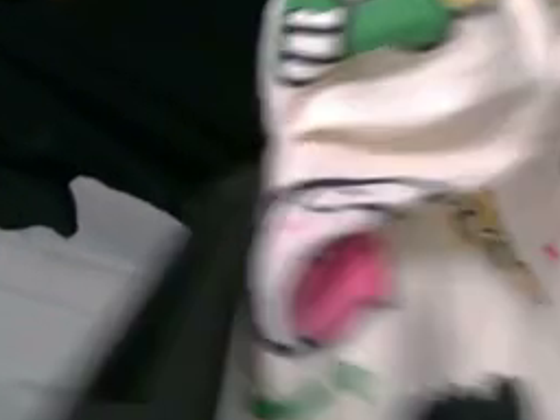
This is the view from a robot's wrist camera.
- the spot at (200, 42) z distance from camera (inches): 23.1
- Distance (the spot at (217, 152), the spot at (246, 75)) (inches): 3.7
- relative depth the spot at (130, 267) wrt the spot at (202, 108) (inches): 34.0
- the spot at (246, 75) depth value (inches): 24.5
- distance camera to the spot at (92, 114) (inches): 25.0
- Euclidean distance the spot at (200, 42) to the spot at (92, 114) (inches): 4.7
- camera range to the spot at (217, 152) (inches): 27.0
